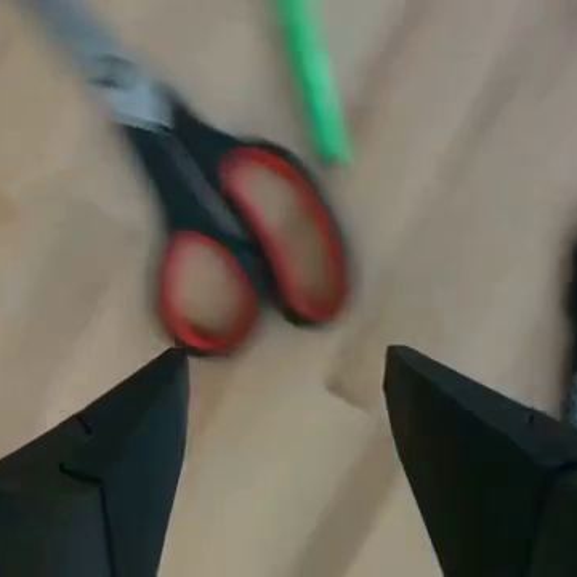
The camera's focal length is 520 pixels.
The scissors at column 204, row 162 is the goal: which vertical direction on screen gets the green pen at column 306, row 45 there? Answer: Down
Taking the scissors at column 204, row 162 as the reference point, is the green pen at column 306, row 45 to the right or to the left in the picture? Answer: Right
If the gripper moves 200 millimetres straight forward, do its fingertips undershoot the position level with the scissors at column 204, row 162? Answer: No
